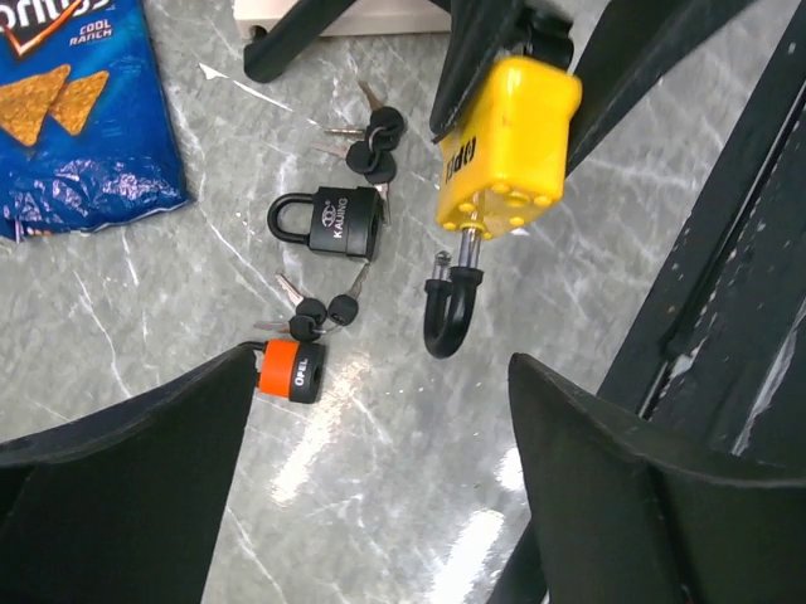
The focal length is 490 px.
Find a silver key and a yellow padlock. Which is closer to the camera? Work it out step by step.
Silver key: pixel (370, 95), depth ~ 42.1 cm
Yellow padlock: pixel (505, 156), depth ~ 12.4 cm
Depths: 12.4 < 42.1
Answer: yellow padlock
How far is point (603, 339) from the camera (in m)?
0.380
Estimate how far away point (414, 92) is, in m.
0.420
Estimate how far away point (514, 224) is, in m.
0.145
